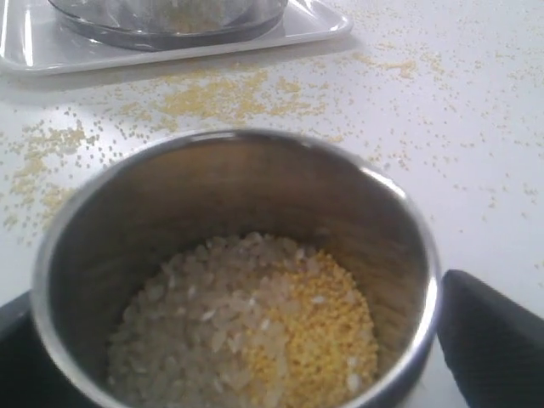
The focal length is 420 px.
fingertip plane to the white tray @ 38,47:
0.208 m
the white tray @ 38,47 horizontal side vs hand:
left
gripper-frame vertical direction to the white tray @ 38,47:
up
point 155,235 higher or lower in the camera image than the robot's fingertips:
higher
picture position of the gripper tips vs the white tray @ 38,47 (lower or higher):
lower
